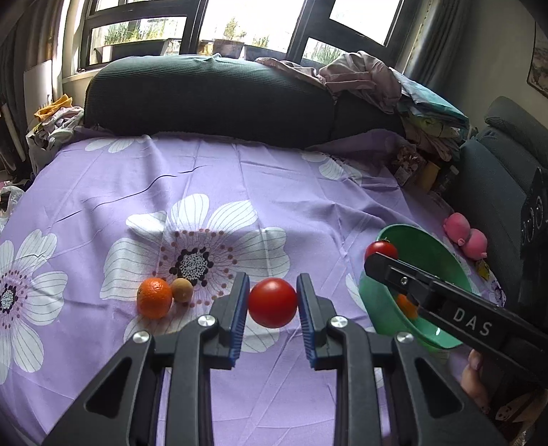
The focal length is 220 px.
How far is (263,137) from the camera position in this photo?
56.6 centimetres

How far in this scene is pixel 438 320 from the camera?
0.07 metres

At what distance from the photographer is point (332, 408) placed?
15.7cm

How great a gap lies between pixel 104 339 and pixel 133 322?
4.2 cm

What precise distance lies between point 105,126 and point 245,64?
44.0 cm

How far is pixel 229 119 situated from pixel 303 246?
0.41m

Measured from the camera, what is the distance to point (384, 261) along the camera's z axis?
0.14 meters

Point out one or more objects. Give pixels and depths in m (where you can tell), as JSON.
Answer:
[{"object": "dark bolster cushion", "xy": [210, 97], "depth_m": 0.483}, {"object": "pink plush toy", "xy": [466, 236]}, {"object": "small brown fruit", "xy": [182, 289], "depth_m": 0.211}, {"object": "grey sofa", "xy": [500, 177]}, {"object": "red tomato", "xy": [272, 302], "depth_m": 0.112}, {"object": "purple floral cloth", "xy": [238, 190], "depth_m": 0.363}]

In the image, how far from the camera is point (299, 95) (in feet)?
1.77

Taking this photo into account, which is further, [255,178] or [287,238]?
[255,178]

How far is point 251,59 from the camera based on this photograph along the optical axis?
3.349ft

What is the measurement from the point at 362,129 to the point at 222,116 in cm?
41.9

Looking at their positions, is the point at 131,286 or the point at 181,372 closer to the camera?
the point at 181,372

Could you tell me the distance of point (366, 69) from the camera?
52.5cm

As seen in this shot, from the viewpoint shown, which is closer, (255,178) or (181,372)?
(181,372)

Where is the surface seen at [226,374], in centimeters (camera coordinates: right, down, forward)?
(-4.7, 14.9, 17.6)

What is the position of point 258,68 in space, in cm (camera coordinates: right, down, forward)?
(-4.6, -44.3, 51.7)

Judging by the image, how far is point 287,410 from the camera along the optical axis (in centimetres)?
15.4
